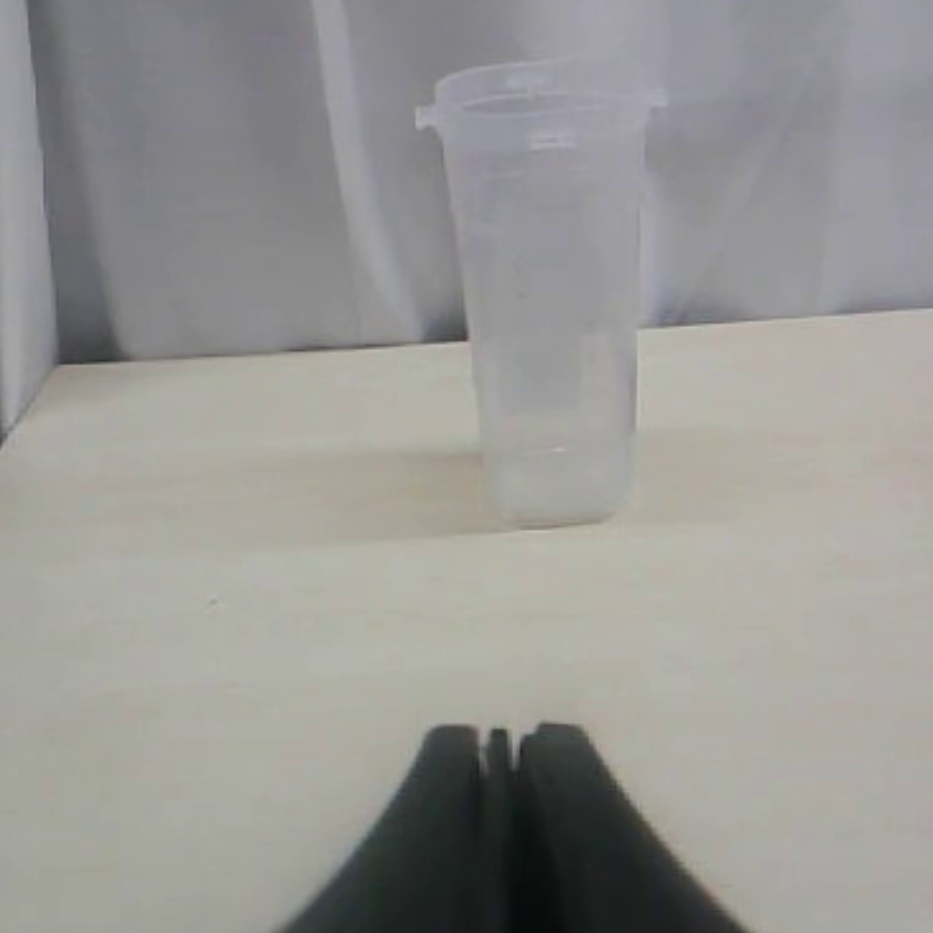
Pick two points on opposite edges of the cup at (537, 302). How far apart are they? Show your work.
True span ~ 18.3 cm
Edges: (537, 62), (537, 526)
Apparent span = 526 - 62 = 464 px
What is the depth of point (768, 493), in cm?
53.2
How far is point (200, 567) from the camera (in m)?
0.510
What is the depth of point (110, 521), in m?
0.547
